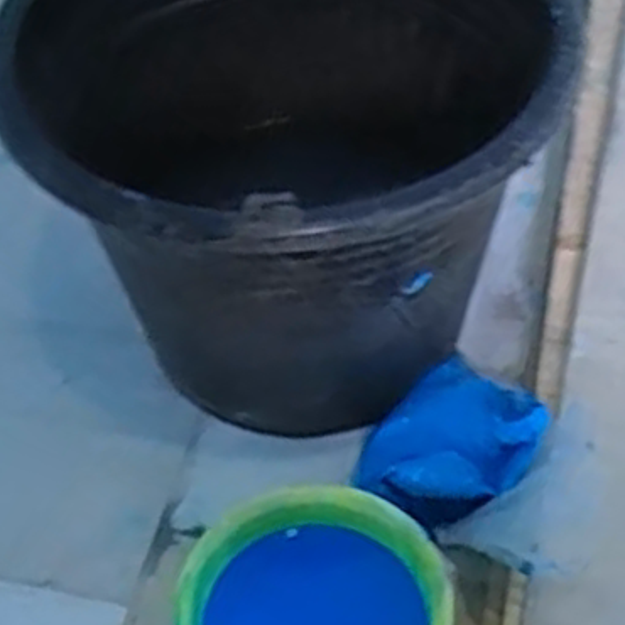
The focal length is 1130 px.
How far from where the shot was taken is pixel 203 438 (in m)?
0.75

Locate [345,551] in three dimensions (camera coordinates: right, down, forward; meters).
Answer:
(0.021, 0.155, 0.724)

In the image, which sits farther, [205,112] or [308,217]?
[205,112]

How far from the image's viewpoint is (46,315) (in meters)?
0.82

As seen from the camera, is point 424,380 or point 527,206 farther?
point 527,206

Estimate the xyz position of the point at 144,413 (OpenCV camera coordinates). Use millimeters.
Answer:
(-114, 68, 762)

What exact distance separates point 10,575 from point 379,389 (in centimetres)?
25.8

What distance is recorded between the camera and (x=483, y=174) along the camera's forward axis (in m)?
0.55

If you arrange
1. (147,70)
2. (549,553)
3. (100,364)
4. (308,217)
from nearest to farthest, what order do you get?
(308,217), (549,553), (147,70), (100,364)

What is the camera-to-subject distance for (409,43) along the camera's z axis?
75.0 cm

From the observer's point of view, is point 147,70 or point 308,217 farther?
point 147,70

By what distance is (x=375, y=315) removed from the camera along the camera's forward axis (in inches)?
24.78

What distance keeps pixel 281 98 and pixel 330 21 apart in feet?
0.20

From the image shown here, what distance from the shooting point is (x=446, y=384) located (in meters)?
0.71

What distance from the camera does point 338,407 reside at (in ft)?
2.31

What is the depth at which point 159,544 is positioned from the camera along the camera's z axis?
2.290ft

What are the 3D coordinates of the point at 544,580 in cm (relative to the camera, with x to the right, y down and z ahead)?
(11.9, 13.7, 57.0)

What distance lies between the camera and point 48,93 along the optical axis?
2.195 ft

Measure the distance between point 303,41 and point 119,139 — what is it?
0.14 meters

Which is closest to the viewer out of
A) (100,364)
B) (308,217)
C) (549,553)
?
(308,217)

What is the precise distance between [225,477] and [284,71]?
0.27 meters

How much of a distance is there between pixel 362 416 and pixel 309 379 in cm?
6.3

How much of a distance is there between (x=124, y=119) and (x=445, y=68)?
21.2 centimetres
